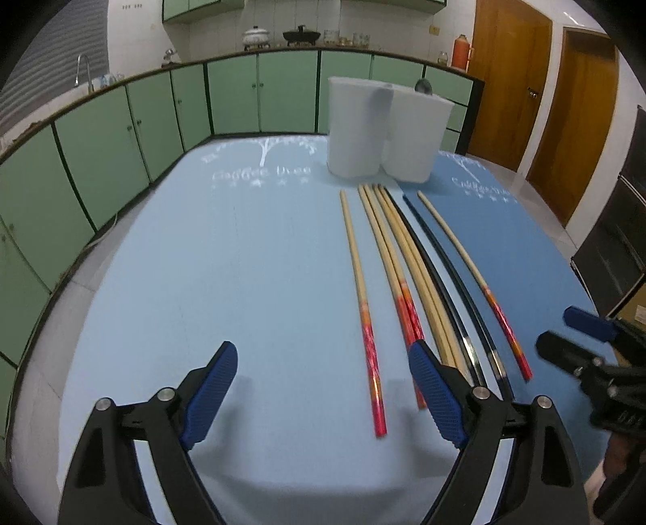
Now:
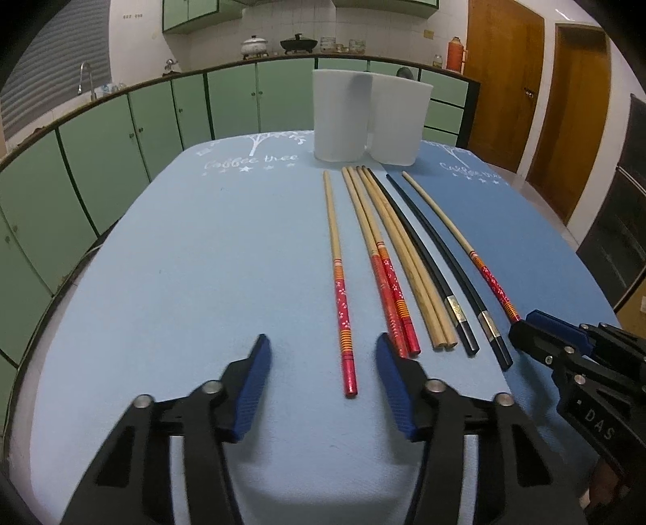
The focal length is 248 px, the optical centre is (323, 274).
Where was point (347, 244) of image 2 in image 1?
[371, 282]
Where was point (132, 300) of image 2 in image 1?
[153, 340]
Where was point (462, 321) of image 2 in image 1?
[475, 363]
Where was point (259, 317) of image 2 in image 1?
[292, 364]
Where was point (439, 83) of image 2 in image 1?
[444, 81]
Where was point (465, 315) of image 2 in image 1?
[477, 356]
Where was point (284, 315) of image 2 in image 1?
[316, 362]
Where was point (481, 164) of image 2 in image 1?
[490, 176]
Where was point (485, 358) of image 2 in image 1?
hidden
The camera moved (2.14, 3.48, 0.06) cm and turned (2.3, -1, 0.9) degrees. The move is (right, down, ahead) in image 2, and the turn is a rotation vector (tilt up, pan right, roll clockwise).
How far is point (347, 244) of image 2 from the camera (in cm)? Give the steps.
In image 1: (371, 282)
Lens distortion: small
Corrected for the turn = (371, 282) rotated by (-2.3, 1, -0.9) degrees = (376, 291)
Parallax in y = 291 - 244 = 47 px
Pixels from centre = 291 - 274 = 17 px
Depth = (focal length * move down - pixels from centre * move ahead) / parallax = (248 * 3.48 - 17 * 0.06) / 47 = (863.04 - 1.02) / 47 = 862.02 / 47 = 18.3 cm
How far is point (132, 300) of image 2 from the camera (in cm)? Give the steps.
In image 1: (153, 340)
Lens distortion: too large to triangulate
Depth ~ 13.9 cm
